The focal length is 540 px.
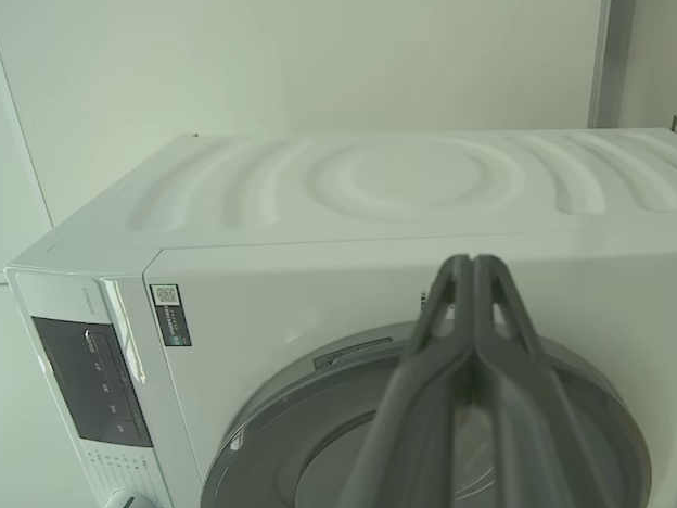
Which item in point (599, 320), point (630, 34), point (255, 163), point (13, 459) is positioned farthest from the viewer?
point (13, 459)

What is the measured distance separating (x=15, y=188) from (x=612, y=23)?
1268 millimetres

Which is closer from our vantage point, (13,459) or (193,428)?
(193,428)

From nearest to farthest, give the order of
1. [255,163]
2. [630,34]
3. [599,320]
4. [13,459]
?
[599,320], [255,163], [630,34], [13,459]

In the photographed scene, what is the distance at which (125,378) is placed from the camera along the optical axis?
22.66 inches

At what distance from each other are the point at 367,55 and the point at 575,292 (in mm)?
717

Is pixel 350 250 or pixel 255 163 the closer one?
pixel 350 250

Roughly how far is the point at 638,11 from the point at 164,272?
991mm

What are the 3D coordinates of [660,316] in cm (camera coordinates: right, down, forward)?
(31.7, 6.2, 47.1)

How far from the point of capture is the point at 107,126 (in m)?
1.130

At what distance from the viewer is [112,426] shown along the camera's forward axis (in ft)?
2.008

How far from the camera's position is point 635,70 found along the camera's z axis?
38.00 inches

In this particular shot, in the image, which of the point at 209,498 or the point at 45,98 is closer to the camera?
the point at 209,498

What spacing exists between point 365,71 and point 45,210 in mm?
705

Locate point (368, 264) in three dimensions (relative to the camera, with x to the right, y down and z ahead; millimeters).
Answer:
(28, 9, 500)

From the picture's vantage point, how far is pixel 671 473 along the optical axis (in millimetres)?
544

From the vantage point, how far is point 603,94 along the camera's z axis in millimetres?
1027

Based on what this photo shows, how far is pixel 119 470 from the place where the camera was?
2.108ft

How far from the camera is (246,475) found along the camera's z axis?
55.9cm

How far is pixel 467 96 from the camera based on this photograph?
1038mm

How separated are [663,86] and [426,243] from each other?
26.07 inches

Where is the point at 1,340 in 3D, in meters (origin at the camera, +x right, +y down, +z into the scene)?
(-0.729, 0.191, 1.318)

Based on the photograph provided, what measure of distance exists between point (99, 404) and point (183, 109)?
2.190 feet
